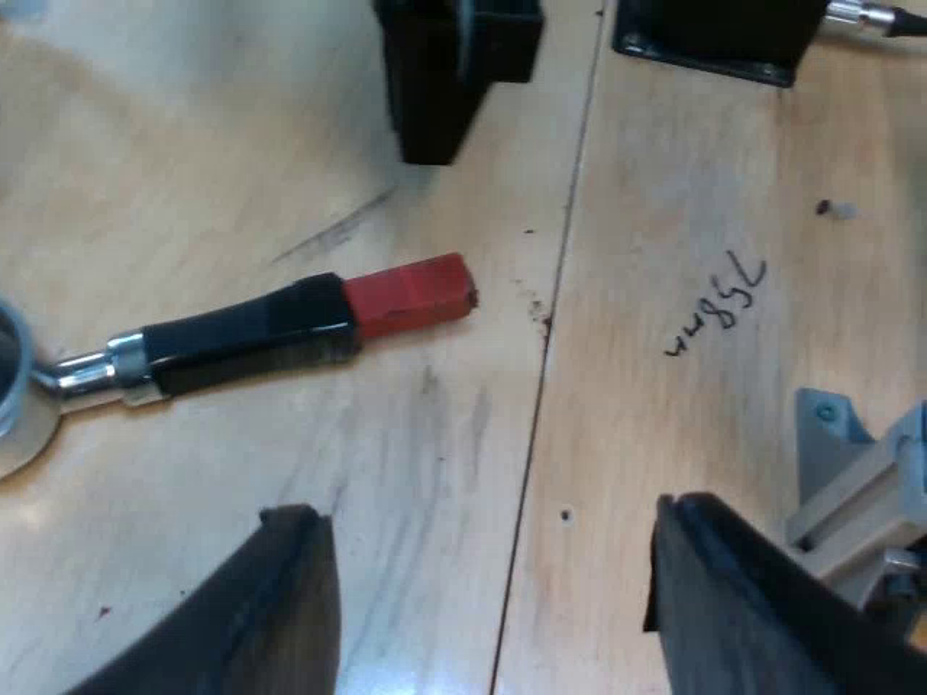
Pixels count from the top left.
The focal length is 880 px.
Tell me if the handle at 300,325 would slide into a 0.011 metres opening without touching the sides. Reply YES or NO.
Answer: NO.
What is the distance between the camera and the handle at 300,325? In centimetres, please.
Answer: 31.3 centimetres.
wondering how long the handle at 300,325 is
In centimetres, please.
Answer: 7.1 centimetres.
